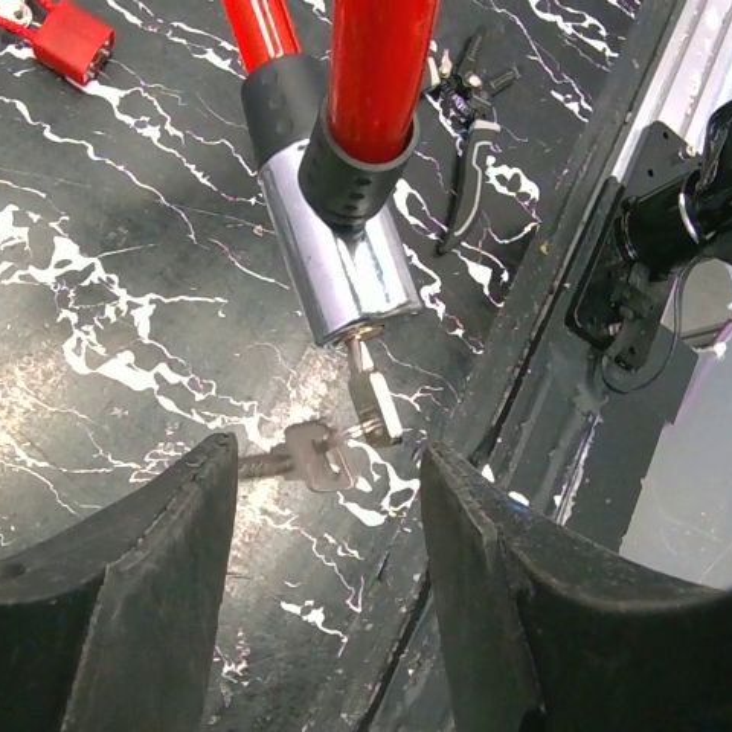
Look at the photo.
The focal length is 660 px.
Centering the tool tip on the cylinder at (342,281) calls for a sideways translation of 0.4 cm to the right.
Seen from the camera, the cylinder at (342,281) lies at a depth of 13.2 cm.
